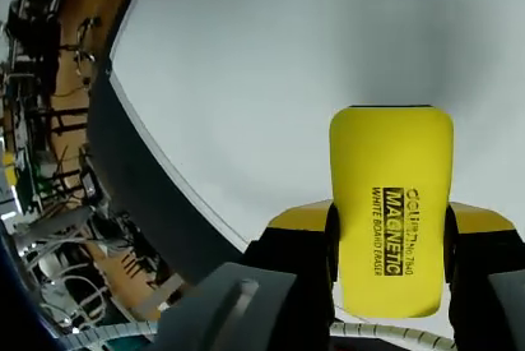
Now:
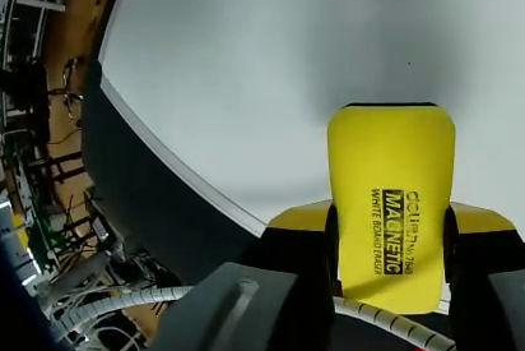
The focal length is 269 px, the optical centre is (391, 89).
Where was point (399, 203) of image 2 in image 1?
moved
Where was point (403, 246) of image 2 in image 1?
moved
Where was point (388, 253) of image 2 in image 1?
moved
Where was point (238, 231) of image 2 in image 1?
[208, 226]
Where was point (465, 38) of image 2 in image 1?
hidden
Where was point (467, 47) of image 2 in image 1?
hidden
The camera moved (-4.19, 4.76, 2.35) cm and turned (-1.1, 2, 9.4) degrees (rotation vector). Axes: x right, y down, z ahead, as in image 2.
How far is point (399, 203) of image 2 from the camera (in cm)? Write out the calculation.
Same point in image 1: it moved, so can't triangulate
Estimated depth ≈ 9.7 cm
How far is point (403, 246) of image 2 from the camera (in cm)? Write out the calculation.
Same point in image 1: it moved, so can't triangulate
Estimated depth ≈ 9.6 cm
